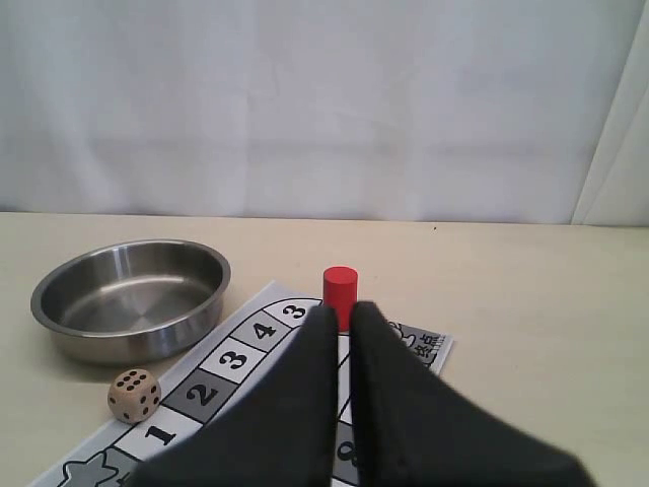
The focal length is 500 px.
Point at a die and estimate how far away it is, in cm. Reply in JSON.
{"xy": [134, 393], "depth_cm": 37.1}
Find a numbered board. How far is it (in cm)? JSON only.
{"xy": [233, 357], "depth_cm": 45.2}
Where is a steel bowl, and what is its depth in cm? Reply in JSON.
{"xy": [129, 303], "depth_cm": 51.9}
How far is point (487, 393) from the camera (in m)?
0.414
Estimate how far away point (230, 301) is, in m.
0.530
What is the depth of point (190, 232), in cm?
68.3
